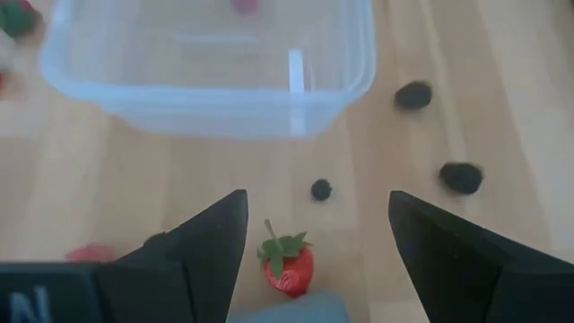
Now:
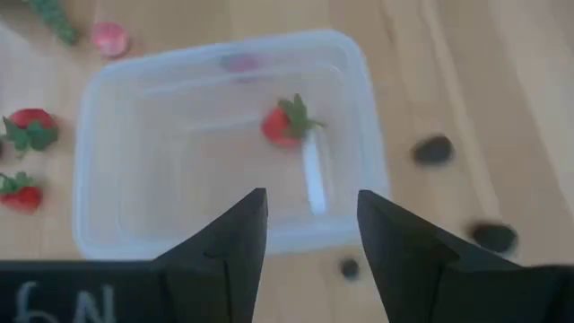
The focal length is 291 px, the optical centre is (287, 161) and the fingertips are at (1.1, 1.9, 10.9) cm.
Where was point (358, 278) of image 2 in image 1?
[328, 202]
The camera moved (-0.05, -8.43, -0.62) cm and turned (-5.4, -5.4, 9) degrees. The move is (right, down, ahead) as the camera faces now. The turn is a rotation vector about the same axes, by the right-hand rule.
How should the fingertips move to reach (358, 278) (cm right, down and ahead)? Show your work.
Match in image 1: (328, 202)
Lens distortion: small
With the camera's turn undone = (328, 202) rotated by (5.4, 5.4, -9) degrees = (360, 166)
Parallax in y = 166 − 278 = -112 px
Pixels from centre = 166 − 161 = 5 px
Depth = (focal length × move down − pixels from centre × move ahead) / parallax = (291 × (-8.43) − 5 × (-0.62)) / (-112) = (-2453.13 − (-3.1)) / (-112) = -2450.03 / (-112) = 21.9 cm
Right of the camera = (x − centre x) × depth / focal length = (358 − 287) × 21.9 / 291 = 5.3 cm
Down from the camera = (y − centre y) × depth / focal length = (278 − 161) × 21.9 / 291 = 8.8 cm
Offset = (right, down, depth) − fingertips = (5.3, 8.8, 21.9) − (1.1, 1.9, 10.9) = (4.2, 6.9, 11.0) cm
Would closing now pinch that exact spot? no
